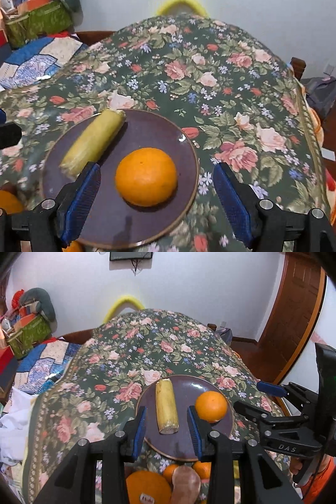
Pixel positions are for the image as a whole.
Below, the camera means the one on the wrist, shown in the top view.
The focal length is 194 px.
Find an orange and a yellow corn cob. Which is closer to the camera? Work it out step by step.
Orange: pixel (146, 176), depth ~ 17.3 cm
Yellow corn cob: pixel (93, 140), depth ~ 22.2 cm
Depths: 17.3 < 22.2
Answer: orange
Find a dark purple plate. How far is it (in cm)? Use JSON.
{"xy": [111, 223], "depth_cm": 17.7}
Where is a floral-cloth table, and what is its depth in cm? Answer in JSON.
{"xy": [224, 73], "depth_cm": 38.4}
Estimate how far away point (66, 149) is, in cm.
24.0
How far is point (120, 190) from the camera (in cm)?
18.1
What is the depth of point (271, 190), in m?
0.203
